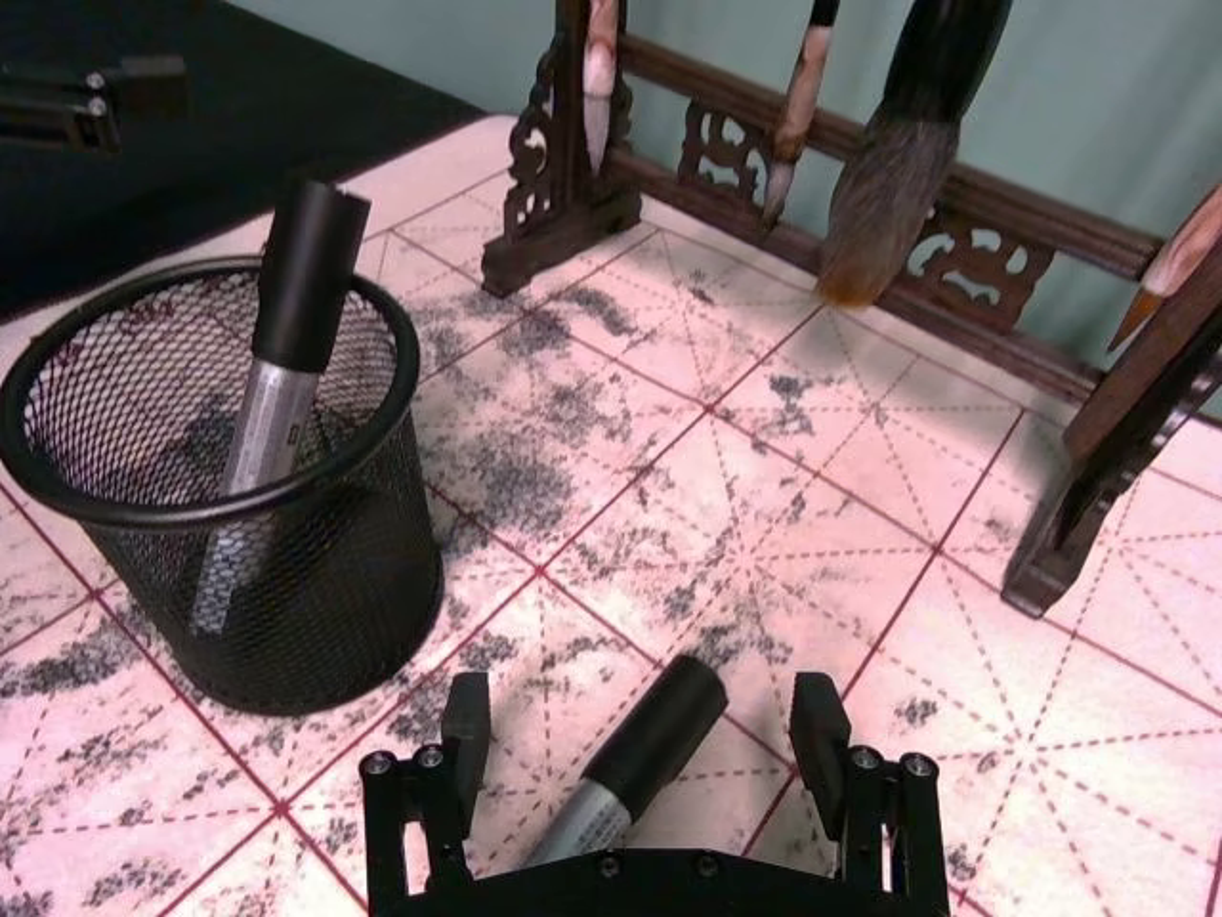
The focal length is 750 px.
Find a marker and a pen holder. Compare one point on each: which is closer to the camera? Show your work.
Marker: pixel (638, 747), depth ≈ 20.2 cm
Pen holder: pixel (136, 543), depth ≈ 15.8 cm
Comparison: 15.8 < 20.2
Answer: pen holder
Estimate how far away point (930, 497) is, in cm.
28.7
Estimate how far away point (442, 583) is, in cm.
25.0
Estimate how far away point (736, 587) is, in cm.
25.5
